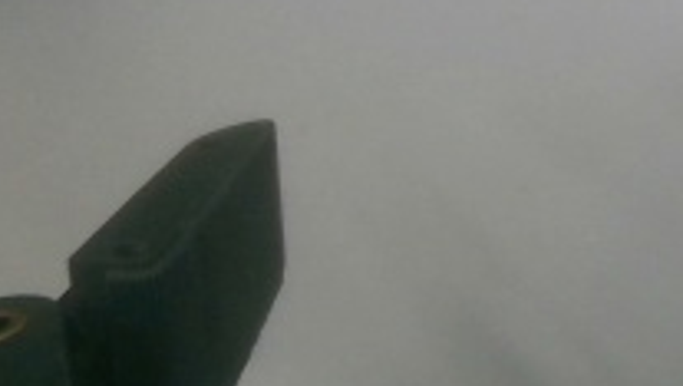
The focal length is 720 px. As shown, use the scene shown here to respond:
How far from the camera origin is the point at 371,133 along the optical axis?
203 mm

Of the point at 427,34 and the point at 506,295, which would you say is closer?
the point at 506,295

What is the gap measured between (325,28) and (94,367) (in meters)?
0.173

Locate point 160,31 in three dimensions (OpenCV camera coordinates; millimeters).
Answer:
(-57, -52, 237)

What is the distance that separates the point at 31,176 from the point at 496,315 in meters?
0.129

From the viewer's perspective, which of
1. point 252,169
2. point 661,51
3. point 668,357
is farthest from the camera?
point 661,51

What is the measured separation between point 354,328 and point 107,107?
10.3 cm

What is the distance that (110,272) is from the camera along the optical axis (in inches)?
2.70

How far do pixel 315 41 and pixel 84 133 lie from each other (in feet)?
0.233

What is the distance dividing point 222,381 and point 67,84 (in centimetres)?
16.8

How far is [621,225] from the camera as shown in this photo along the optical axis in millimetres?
176

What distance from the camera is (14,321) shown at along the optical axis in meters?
0.069

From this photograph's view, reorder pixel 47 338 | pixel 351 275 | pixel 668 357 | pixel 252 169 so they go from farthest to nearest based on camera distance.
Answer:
pixel 351 275, pixel 668 357, pixel 252 169, pixel 47 338

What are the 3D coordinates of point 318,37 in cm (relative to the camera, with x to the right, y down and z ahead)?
(-0.7, -4.9, 22.8)

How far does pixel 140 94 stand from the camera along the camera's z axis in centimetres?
22.2

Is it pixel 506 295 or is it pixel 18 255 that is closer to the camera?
pixel 506 295

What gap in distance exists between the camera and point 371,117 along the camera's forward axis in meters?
0.206

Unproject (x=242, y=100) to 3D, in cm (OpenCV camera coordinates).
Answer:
(-2.8, -2.7, 21.6)

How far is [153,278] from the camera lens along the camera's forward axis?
6.8 cm

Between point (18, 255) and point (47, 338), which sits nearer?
point (47, 338)

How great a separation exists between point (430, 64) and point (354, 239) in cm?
6.4

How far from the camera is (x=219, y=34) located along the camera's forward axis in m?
0.233

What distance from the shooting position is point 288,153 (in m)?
0.203
